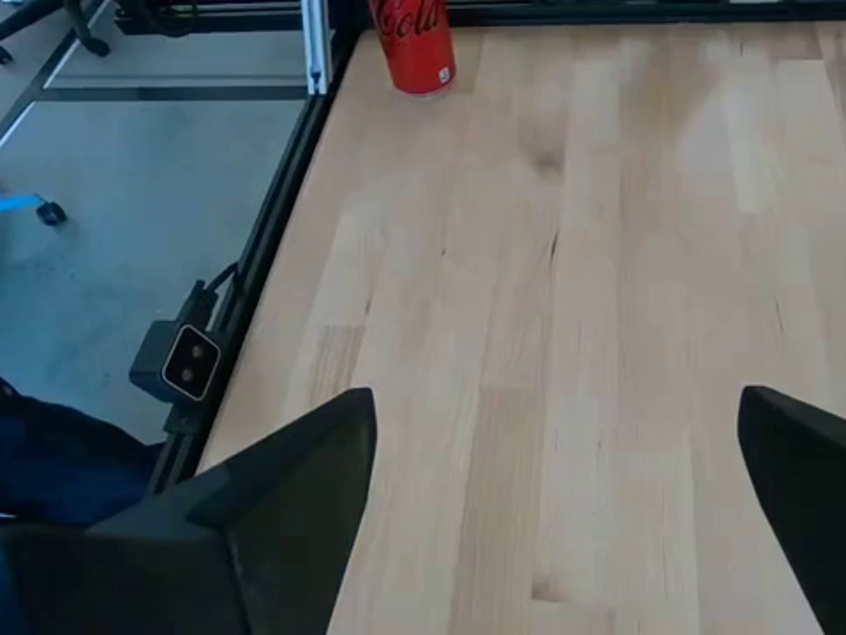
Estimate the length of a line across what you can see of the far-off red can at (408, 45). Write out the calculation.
Real span ≈ 6.1 cm
Edge pixels: (384, 50), (450, 39)
Span in the image = √((450 − 384)² + (50 − 39)²) = 67 px
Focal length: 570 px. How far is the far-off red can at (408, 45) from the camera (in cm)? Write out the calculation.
Distance from the camera = focal length × real span ÷ span in the image = 570 × 6.1 ÷ 67 = 51.9 cm
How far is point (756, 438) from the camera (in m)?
0.100
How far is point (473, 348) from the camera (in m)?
0.416
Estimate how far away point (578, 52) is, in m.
0.574
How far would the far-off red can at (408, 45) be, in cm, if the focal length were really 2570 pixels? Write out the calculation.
Distance from the camera = focal length × real span ÷ span in the image = 2570 × 6.1 ÷ 67 = 234.0 cm
